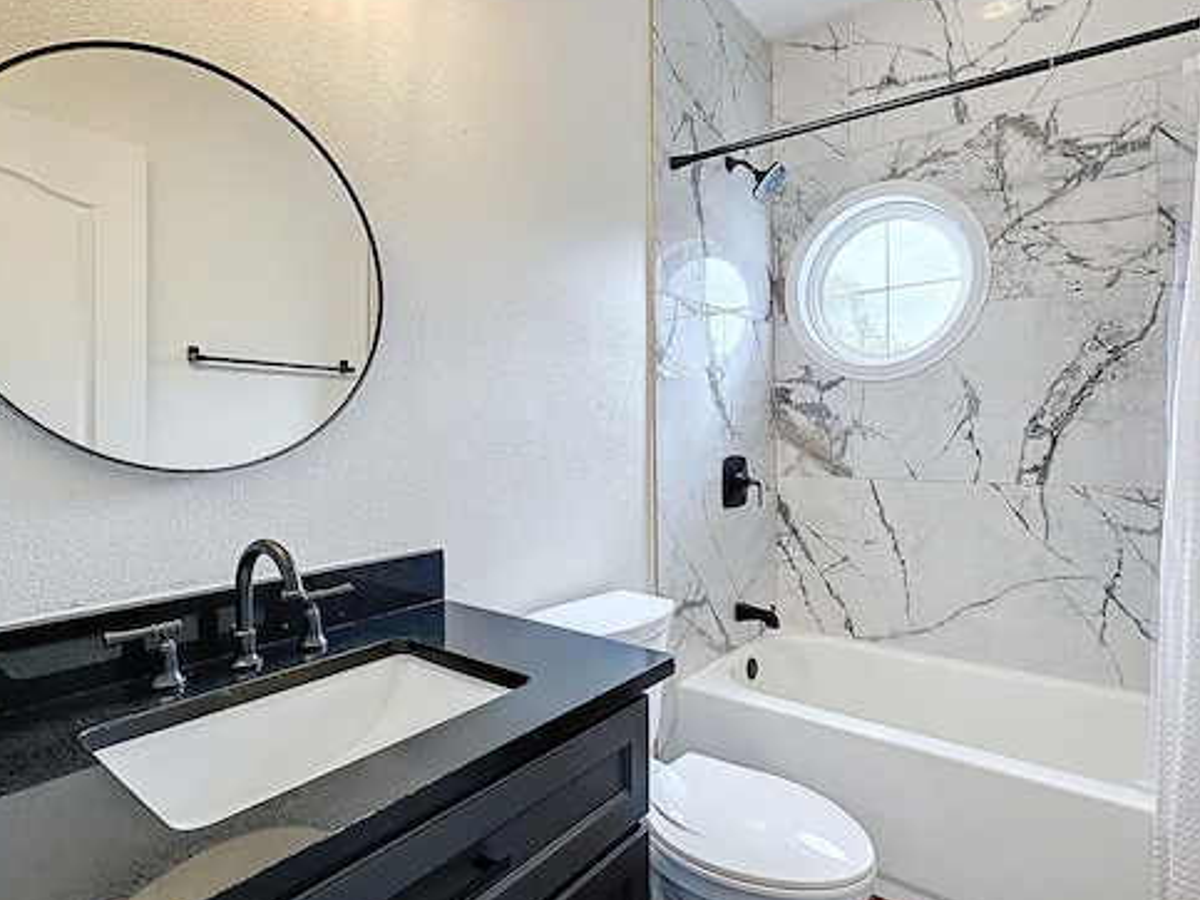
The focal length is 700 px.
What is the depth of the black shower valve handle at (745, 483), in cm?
234.9
